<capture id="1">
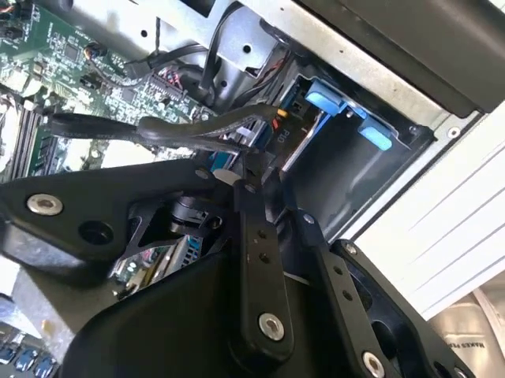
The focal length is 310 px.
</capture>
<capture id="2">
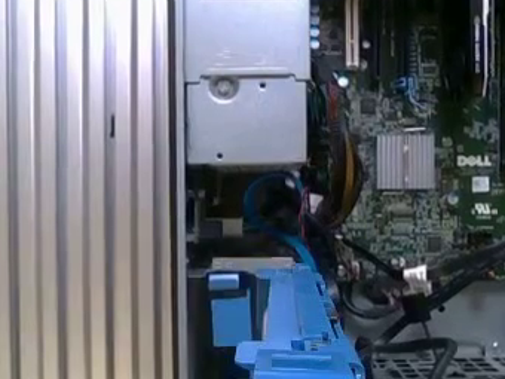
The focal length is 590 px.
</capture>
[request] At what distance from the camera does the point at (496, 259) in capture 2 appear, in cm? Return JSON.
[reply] {"estimate_cm": 30.9}
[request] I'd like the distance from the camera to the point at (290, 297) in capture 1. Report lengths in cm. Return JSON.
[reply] {"estimate_cm": 8.2}
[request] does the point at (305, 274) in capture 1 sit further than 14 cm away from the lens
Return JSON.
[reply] {"estimate": false}
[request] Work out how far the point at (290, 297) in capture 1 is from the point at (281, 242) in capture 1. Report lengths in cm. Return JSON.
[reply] {"estimate_cm": 3.6}
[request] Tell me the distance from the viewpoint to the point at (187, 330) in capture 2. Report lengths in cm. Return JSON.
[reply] {"estimate_cm": 31.7}
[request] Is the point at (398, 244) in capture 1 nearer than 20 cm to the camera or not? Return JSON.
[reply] {"estimate": false}
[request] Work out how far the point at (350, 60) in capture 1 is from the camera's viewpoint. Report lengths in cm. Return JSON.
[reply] {"estimate_cm": 12.4}
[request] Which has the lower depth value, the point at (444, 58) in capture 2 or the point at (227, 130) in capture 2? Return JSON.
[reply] {"estimate": "point at (227, 130) in capture 2"}
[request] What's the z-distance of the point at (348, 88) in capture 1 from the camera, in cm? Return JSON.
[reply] {"estimate_cm": 14.6}
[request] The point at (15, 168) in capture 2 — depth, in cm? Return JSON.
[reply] {"estimate_cm": 47.5}
